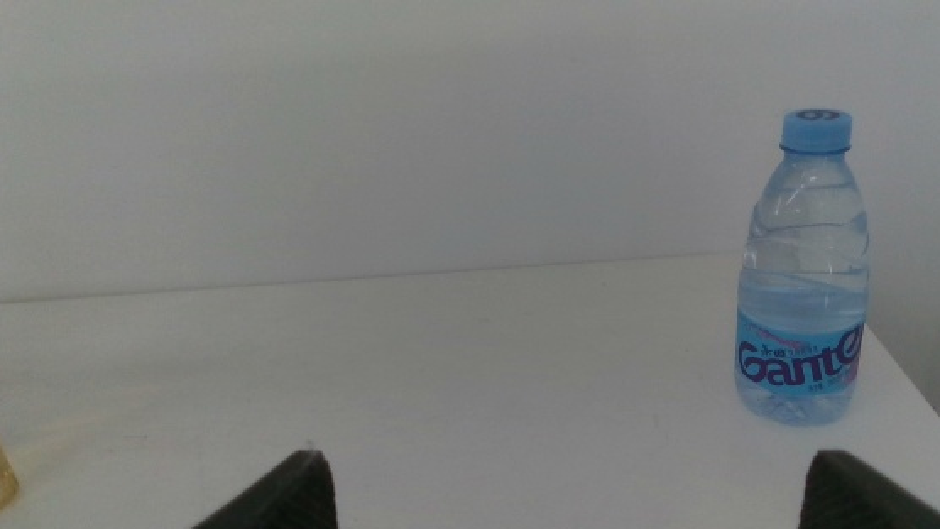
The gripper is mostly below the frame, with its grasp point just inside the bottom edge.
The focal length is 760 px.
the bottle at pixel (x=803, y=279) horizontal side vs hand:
Right
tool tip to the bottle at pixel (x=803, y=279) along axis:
26.0cm
